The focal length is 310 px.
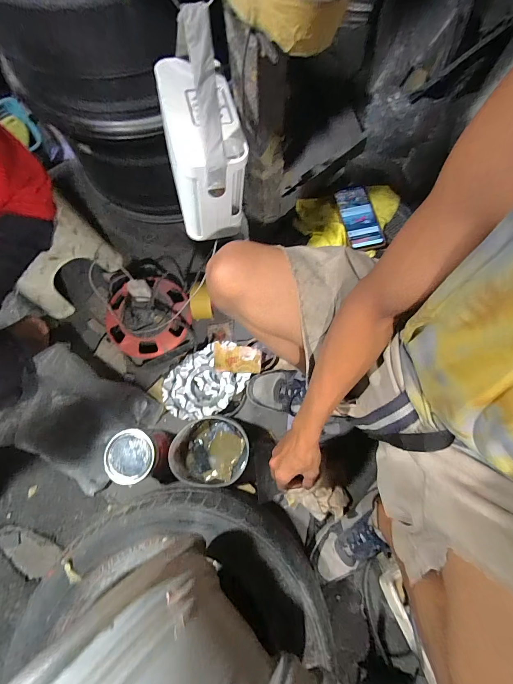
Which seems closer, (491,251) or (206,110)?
(491,251)

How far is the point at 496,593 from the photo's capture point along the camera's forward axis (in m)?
0.337

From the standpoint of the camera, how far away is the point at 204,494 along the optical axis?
602mm

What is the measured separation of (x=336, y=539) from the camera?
2.098ft

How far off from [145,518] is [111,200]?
2.624 ft

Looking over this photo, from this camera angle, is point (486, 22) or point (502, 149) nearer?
point (502, 149)

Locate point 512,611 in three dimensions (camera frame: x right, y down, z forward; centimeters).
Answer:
(26.1, 27.5, 32.1)

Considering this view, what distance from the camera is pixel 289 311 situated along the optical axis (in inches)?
17.81

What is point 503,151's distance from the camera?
7.46 inches

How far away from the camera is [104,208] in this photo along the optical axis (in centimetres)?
91.4

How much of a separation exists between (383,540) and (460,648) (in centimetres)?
25.0

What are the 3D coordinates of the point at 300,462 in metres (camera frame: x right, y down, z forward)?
(0.072, 0.198, 0.514)

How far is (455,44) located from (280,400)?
40.97 inches

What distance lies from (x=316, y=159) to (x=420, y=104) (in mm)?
356

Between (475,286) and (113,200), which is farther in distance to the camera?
(113,200)

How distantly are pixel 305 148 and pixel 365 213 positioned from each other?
436 mm

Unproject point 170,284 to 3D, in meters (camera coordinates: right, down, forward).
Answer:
(-0.208, -0.140, 0.764)

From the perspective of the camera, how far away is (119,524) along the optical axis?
0.557m

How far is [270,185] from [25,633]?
0.856 metres

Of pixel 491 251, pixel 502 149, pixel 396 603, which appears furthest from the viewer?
pixel 396 603

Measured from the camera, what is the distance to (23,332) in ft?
2.334

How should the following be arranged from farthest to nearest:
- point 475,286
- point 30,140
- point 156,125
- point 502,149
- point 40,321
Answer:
1. point 30,140
2. point 40,321
3. point 156,125
4. point 475,286
5. point 502,149

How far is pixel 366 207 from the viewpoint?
0.676 meters
